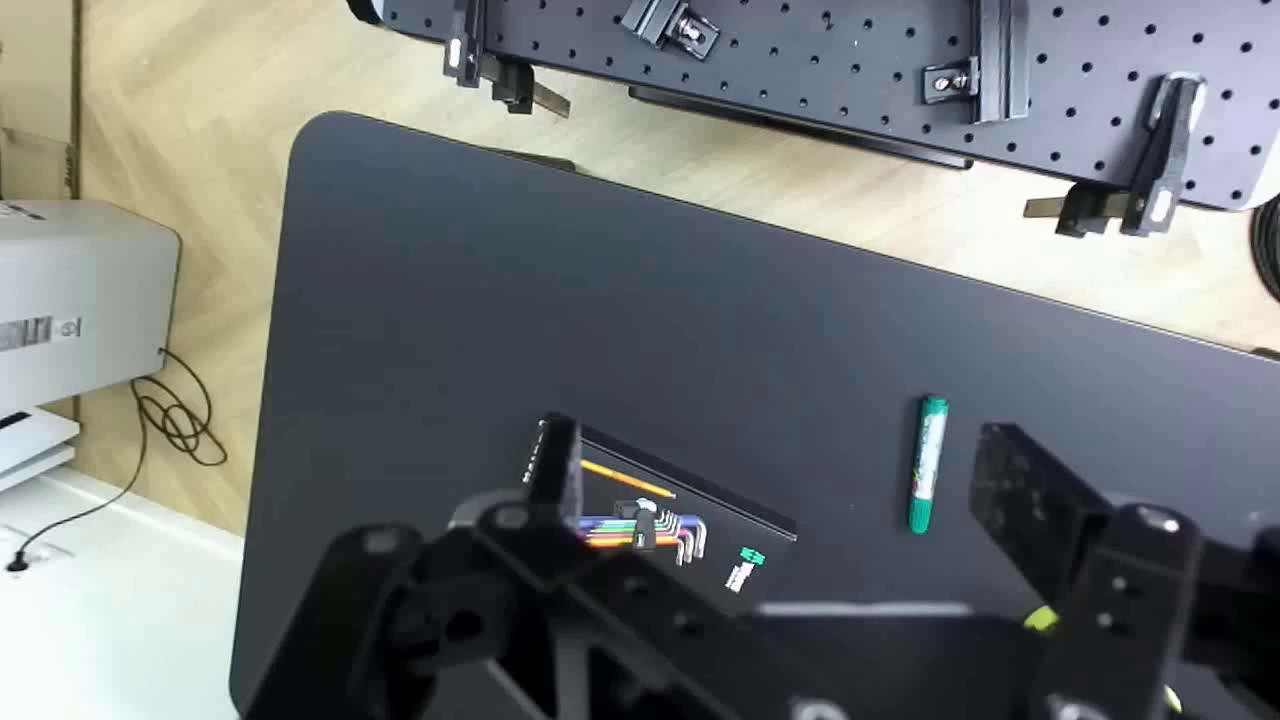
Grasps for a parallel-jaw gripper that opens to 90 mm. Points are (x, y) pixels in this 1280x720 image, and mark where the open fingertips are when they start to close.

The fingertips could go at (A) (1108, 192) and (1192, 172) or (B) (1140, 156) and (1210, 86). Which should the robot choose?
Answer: A

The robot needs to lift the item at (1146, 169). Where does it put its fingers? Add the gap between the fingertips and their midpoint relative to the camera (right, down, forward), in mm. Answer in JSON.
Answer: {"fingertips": [[1124, 153], [1192, 164]], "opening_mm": 43, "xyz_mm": [353, -141, 504]}

